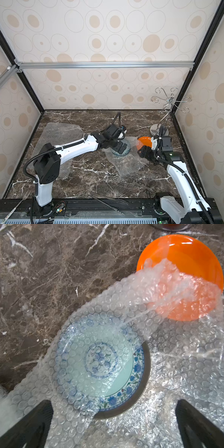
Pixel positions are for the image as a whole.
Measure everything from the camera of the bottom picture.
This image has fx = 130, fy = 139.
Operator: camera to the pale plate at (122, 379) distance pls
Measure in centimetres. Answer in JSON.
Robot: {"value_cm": 20.2}
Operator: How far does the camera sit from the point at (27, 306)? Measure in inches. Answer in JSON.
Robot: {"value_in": 8.6}
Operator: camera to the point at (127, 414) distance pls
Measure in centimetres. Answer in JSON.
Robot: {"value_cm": 19.7}
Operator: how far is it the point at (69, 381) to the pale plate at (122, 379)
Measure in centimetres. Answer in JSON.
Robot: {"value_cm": 8.2}
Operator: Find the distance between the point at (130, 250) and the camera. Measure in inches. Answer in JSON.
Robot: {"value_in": 9.4}
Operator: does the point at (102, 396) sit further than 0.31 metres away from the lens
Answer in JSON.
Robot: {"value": false}
